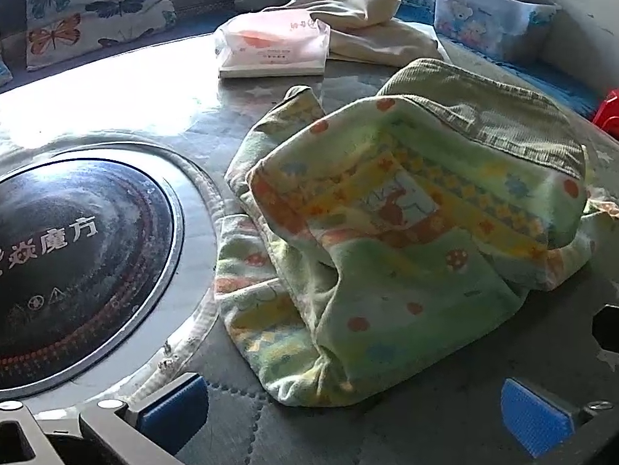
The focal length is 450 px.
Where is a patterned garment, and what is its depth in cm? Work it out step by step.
Position in the image: (402, 221)
Opposite edges: (331, 114), (466, 343)
Size in the image = √((466 − 331)² + (343 − 114)²) = 266 px
Real size ≈ 13.6 cm
Depth = focal length × real size ÷ size in the image = 450 × 13.6 ÷ 266 = 23.0 cm
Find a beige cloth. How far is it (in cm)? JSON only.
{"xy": [361, 21], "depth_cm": 53.9}
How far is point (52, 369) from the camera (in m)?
0.208
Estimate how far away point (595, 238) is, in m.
0.295
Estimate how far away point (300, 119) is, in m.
0.344
